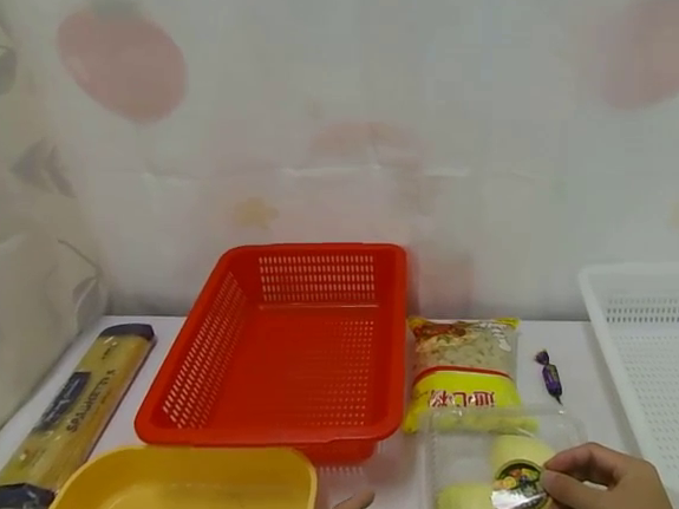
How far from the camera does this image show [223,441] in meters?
0.589

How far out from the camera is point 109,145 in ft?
2.511

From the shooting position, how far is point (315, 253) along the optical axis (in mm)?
855

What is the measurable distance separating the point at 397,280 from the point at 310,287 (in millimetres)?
178

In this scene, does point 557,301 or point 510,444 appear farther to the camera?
point 557,301

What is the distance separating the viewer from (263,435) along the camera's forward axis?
58.6 centimetres

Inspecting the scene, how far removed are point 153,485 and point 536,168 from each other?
0.601m

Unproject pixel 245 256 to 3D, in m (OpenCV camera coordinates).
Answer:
(-0.138, 0.002, 0.865)

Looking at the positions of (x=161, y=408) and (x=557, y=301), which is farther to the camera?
(x=557, y=301)

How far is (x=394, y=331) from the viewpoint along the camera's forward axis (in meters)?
0.676

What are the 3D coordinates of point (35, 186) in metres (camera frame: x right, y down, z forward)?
(-0.366, -0.094, 0.724)

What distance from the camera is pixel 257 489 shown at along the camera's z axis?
0.642 m

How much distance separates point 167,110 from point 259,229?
0.237 meters

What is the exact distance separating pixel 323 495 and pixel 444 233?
0.400 meters

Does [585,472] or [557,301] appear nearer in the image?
[585,472]

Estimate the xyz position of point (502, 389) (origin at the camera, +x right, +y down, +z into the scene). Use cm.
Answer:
(19.7, 17.8, 66.6)

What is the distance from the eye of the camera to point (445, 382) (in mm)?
680

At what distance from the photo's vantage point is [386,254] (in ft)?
2.651

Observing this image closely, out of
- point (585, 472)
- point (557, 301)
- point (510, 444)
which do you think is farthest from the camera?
point (557, 301)

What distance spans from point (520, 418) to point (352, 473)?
0.199 metres

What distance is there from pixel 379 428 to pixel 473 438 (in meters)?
0.109

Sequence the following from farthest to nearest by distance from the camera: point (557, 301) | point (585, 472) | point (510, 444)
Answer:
point (557, 301) → point (510, 444) → point (585, 472)

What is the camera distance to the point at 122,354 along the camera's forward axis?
2.696ft
